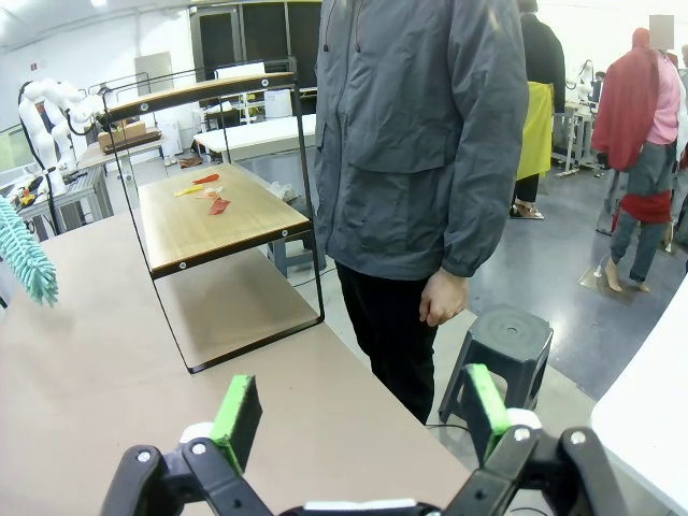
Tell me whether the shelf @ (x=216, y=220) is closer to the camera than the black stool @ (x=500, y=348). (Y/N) Y
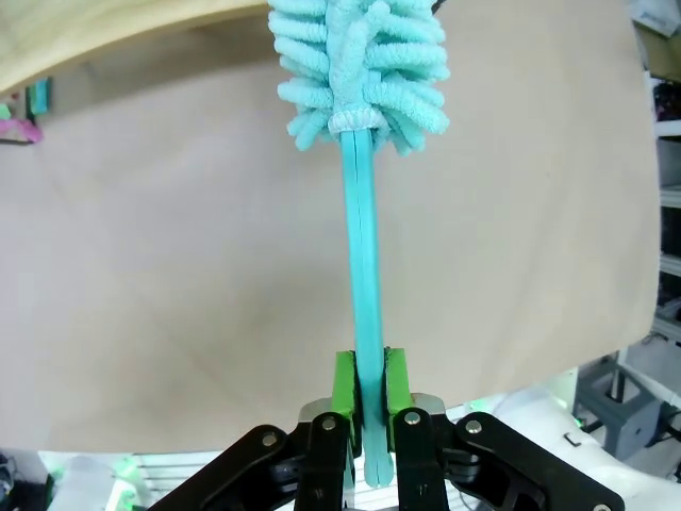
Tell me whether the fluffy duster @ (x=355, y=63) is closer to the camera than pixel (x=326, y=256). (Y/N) Y
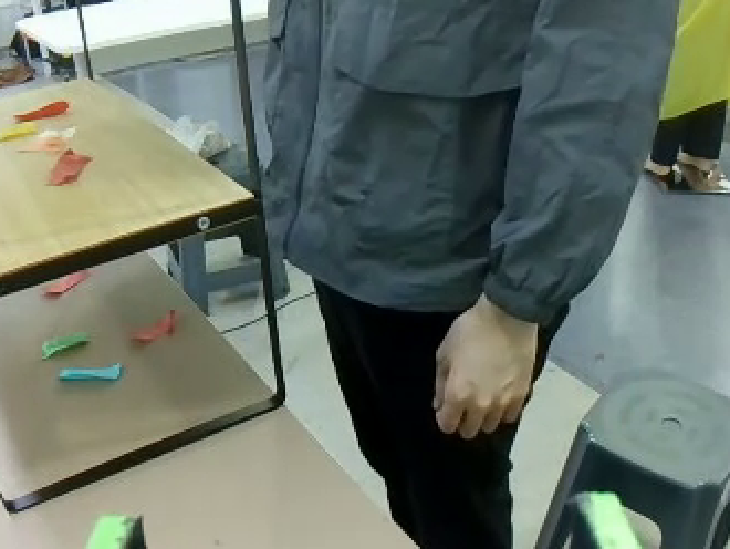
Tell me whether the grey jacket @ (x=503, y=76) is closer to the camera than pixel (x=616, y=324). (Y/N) Y
